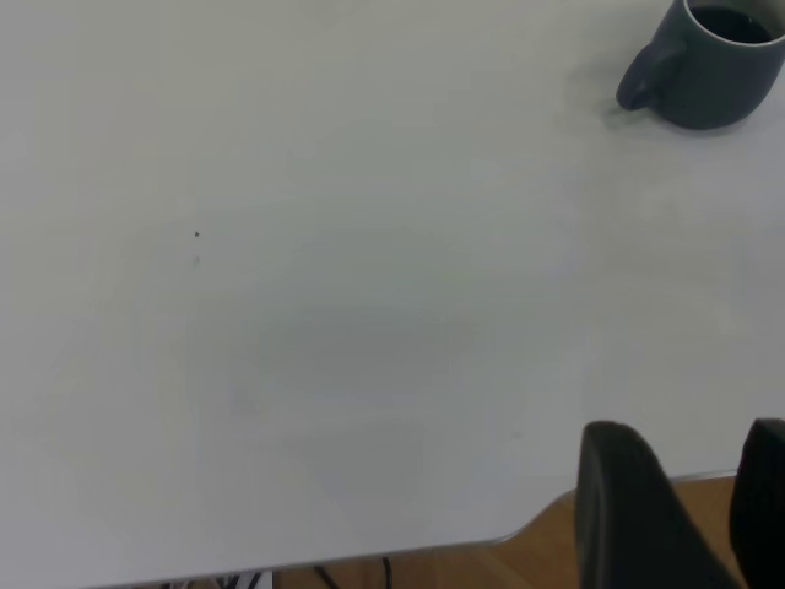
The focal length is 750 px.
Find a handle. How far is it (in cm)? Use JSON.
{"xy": [658, 60], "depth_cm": 52.4}
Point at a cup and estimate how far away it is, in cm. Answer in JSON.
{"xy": [709, 64], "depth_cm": 51.8}
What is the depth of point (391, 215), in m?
0.544
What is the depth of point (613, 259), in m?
0.526
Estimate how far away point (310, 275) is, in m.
0.522
